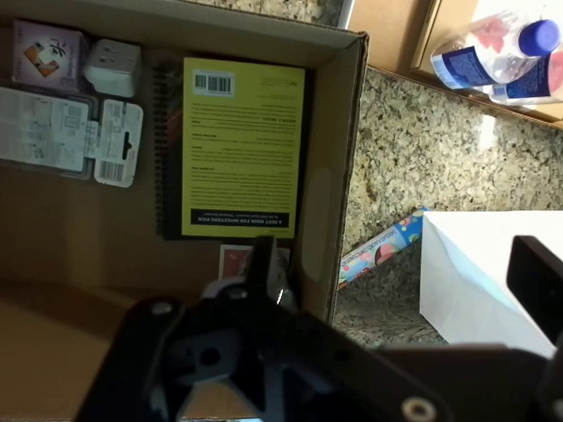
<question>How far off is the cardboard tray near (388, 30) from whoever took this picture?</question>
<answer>About 0.545 m from the camera.</answer>
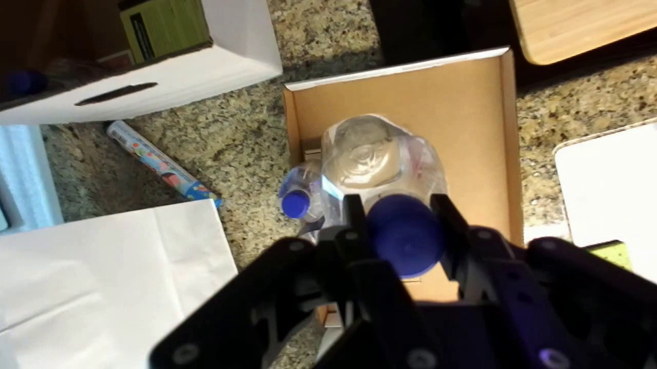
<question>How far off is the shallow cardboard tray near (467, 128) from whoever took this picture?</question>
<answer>About 0.572 m from the camera.</answer>
